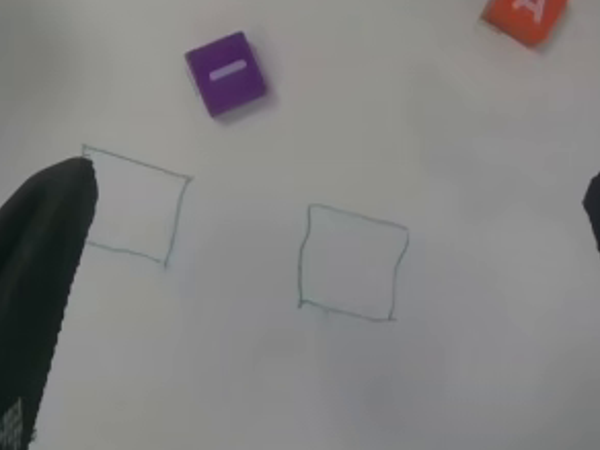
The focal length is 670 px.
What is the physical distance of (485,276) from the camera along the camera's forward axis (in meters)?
0.328

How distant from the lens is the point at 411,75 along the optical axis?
1.069ft

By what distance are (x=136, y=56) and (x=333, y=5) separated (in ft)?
0.323

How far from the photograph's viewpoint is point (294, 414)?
32.3cm

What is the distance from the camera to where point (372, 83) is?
12.78 inches

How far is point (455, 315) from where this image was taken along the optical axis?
0.327m

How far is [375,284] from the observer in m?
0.325

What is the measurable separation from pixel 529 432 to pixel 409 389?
0.207 ft

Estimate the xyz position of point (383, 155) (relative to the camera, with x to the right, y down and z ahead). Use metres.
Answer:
(0.040, -0.034, 0.325)

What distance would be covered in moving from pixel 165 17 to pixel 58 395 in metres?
0.188

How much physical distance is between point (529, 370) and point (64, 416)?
0.740ft

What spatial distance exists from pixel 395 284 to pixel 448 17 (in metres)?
0.133

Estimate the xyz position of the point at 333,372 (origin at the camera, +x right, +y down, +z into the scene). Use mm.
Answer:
(16, 71, 324)

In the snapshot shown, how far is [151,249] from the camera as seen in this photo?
0.318 meters

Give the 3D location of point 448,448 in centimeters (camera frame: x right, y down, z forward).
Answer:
(7.3, 10.9, 32.7)

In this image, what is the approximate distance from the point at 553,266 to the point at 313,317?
121mm

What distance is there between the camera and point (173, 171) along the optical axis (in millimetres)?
319

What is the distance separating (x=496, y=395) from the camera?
32.9 cm
